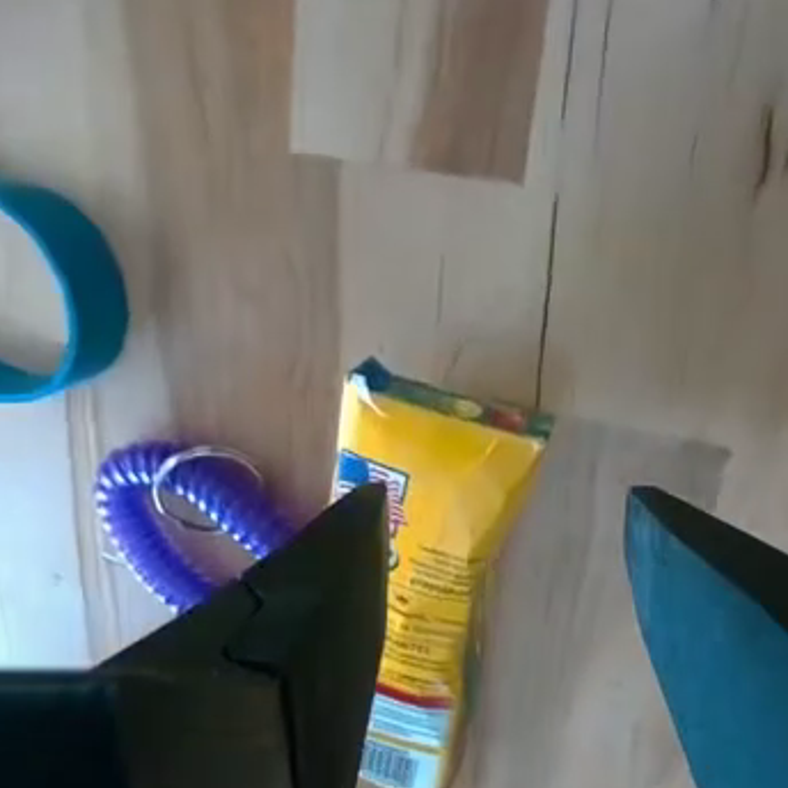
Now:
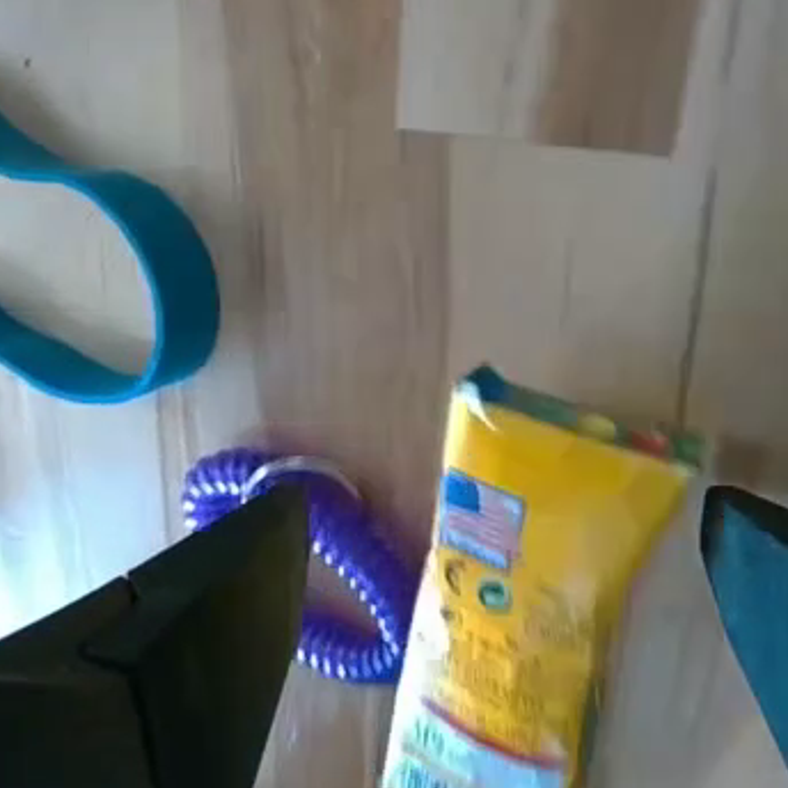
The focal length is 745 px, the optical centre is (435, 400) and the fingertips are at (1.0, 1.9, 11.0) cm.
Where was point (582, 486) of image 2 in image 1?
[456, 460]
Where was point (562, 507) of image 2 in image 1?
[439, 478]
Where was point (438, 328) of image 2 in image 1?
[330, 326]
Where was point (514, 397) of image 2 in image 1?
[397, 387]
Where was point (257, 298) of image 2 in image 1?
[164, 302]
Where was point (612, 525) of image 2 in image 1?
[482, 492]
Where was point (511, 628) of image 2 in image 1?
[399, 585]
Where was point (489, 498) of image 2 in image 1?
[378, 472]
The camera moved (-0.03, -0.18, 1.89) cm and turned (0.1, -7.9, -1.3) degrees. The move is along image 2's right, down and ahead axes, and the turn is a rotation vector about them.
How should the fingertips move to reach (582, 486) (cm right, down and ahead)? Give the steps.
In image 1: (456, 460)
Lens distortion: small
Corrected for the turn = (456, 460) rotated by (-0.1, 7.9, 1.3) degrees = (558, 464)
Parallax in x = 558 - 582 = -24 px
Pixels from centre = 558 - 435 = 123 px
Depth = (focal length × move right - pixels from centre × move ahead) / parallax = (745 × (-0.03) - 123 × 1.89) / (-24) = (-22.35 - 232.47) / (-24) = -254.82 / (-24) = 10.6 cm
Right of the camera = (x - centre x) × depth / focal length = (582 - 435) × 10.6 / 745 = 2.1 cm
Down from the camera = (y - centre y) × depth / focal length = (486 - 400) × 10.6 / 745 = 1.2 cm
Offset = (right, down, depth) - fingertips = (2.1, 1.2, 10.6) - (1.0, 1.9, 11.0) = (1.1, -0.7, -0.4) cm
Between the fingers? yes
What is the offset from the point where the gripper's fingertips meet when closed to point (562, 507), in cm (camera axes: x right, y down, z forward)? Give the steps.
In image 1: (439, 478)
Lens distortion: small
Corrected for the turn = (439, 478) rotated by (-0.1, 7.9, 1.3) degrees = (541, 481)
Parallax in y = 481 - 507 = -26 px
Pixels from centre = 481 - 400 = 81 px
Depth = (focal length × move down - pixels from centre × move ahead) / parallax = (745 × (-0.18) - 81 × 1.89) / (-26) = (-134.1 - 153.09) / (-26) = -287.19 / (-26) = 11.0 cm
Right of the camera = (x - centre x) × depth / focal length = (562 - 435) × 11.0 / 745 = 1.9 cm
Down from the camera = (y - centre y) × depth / focal length = (507 - 400) × 11.0 / 745 = 1.6 cm
Offset = (right, down, depth) - fingertips = (1.9, 1.6, 11.0) - (1.0, 1.9, 11.0) = (0.9, -0.3, 0.0) cm
Between the fingers? yes
